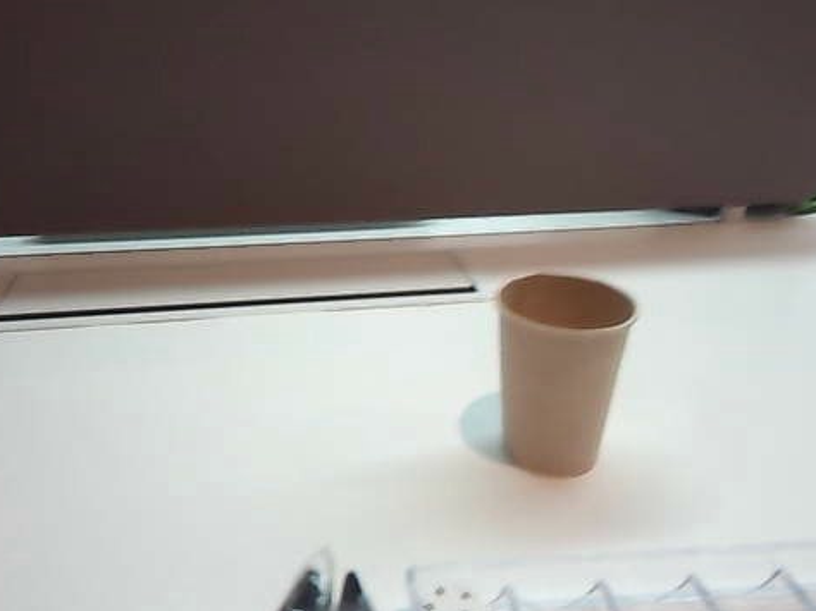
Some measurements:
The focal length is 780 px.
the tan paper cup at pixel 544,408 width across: 57 millimeters
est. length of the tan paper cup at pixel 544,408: 108 millimeters
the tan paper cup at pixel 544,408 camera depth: 396 millimeters
